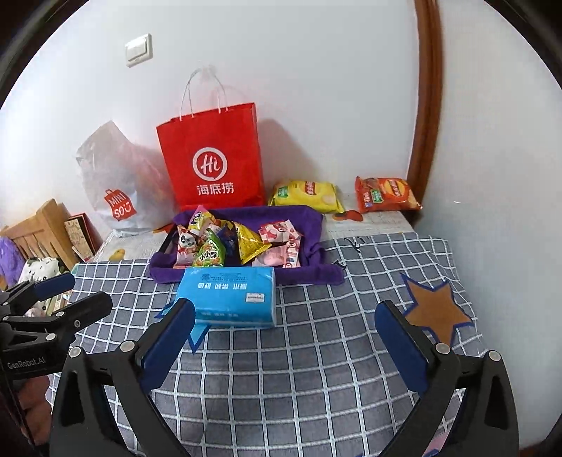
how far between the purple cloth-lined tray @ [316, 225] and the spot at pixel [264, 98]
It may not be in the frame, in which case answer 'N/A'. 34.9 cm.
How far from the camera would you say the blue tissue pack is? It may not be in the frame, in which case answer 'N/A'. 29.8 cm.
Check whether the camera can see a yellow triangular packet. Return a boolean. True
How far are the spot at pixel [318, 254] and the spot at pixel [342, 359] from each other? 18.9 cm.
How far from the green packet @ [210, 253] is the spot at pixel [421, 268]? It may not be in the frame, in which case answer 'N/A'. 42.7 cm.
